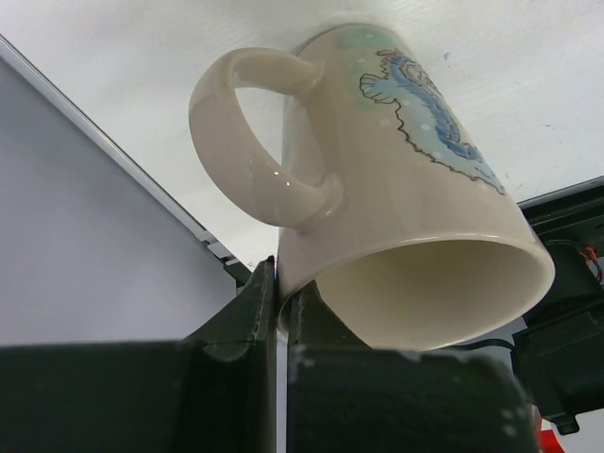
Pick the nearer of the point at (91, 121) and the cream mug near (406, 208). The cream mug near (406, 208)
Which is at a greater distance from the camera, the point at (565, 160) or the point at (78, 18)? The point at (565, 160)
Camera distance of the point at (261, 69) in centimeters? Around 13 centimeters
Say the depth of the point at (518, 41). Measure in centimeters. Around 20 centimeters
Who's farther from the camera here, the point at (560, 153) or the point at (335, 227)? The point at (560, 153)
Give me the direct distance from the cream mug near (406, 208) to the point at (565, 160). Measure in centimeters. Around 23 centimeters
